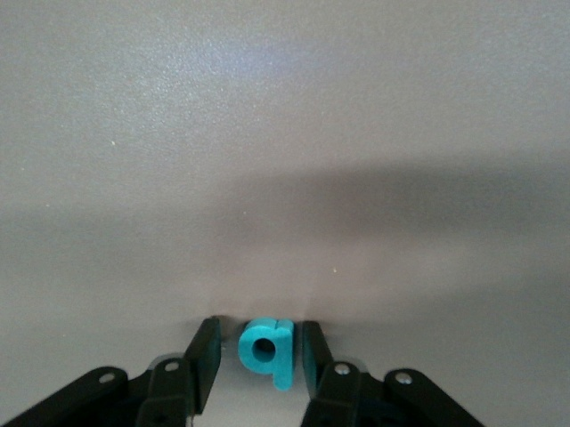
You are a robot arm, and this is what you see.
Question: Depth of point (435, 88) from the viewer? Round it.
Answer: 13 centimeters, roughly.

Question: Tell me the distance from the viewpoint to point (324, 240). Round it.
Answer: The depth is 15 centimeters.

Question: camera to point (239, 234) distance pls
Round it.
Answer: About 15 centimeters.

